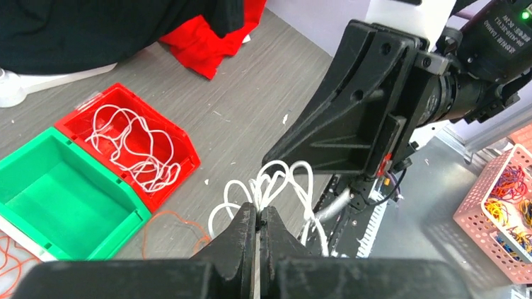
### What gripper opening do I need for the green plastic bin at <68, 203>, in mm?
120

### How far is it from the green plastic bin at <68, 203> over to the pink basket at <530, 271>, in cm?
88.4

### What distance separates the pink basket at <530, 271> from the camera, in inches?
24.8

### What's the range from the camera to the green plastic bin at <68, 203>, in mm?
456

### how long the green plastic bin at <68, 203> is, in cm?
18.3

